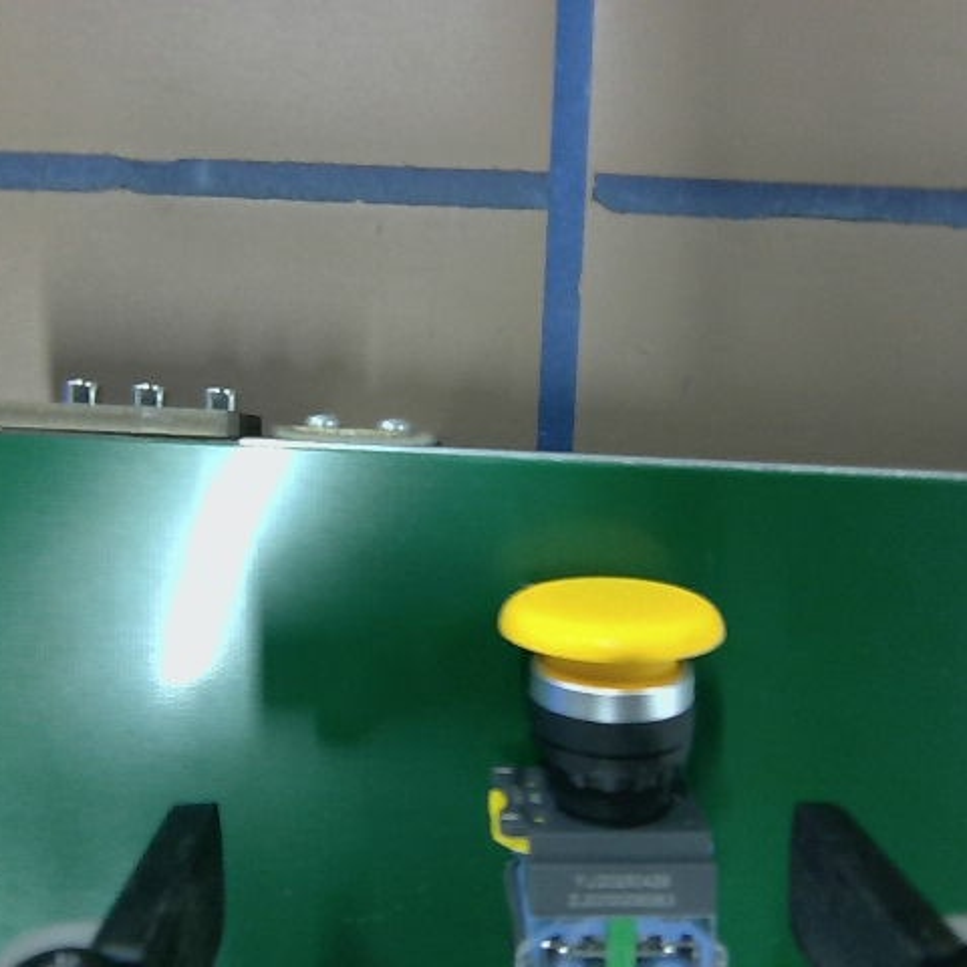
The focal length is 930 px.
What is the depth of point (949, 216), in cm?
25.1
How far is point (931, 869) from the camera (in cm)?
19.2
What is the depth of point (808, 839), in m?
0.138
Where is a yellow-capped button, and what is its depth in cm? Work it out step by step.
Position in the image: (613, 633)
Edge pixels: (502, 632), (724, 632)
Apparent size = 724 - 502 = 222 px
Actual size ≈ 4.3 cm
Depth = focal length × actual size / apparent size = 930 × 4.3 / 222 = 18.0 cm
